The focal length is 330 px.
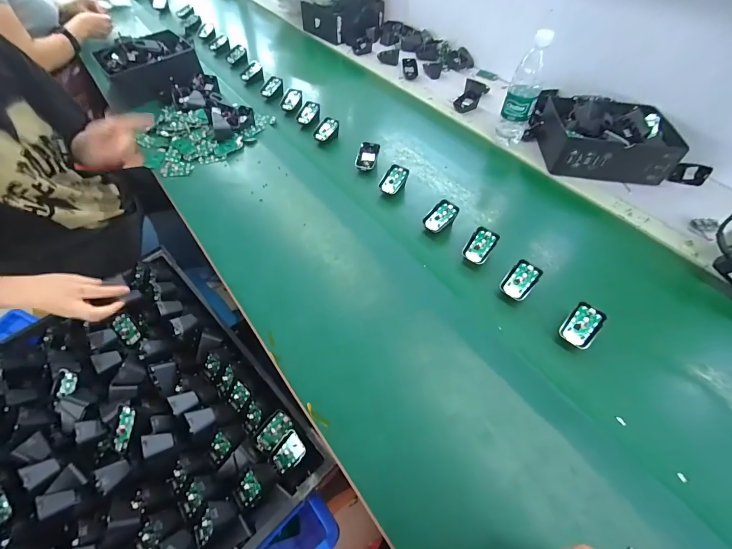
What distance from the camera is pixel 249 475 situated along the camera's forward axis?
0.504 meters

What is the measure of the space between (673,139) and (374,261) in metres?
0.717

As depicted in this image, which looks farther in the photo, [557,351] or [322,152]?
[322,152]

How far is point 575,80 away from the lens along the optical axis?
1.098m

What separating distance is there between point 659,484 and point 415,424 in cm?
30.5

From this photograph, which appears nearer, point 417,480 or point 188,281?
point 417,480

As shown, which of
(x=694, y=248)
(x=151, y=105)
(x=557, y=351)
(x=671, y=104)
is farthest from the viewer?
(x=151, y=105)

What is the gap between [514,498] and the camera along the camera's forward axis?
40.7 cm

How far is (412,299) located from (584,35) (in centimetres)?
107.0

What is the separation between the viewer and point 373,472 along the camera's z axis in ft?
1.466

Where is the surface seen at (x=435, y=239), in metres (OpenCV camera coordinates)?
(0.136, -0.069, 0.651)

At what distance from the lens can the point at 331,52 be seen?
47.30 inches

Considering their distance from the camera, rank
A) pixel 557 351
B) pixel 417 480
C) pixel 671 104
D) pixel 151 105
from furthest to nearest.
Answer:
pixel 151 105 → pixel 671 104 → pixel 557 351 → pixel 417 480

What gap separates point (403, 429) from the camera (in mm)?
484

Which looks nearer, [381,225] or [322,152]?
[381,225]

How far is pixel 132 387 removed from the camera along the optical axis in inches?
23.44

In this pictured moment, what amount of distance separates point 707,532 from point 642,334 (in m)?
0.284

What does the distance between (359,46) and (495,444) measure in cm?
123.4

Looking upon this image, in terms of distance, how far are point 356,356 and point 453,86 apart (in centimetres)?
84.7

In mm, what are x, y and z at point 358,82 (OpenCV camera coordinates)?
(-28, -677, 1180)

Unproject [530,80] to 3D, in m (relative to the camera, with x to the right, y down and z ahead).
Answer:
(0.352, -0.416, 0.715)

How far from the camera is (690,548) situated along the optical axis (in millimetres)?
381

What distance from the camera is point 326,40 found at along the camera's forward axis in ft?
3.886
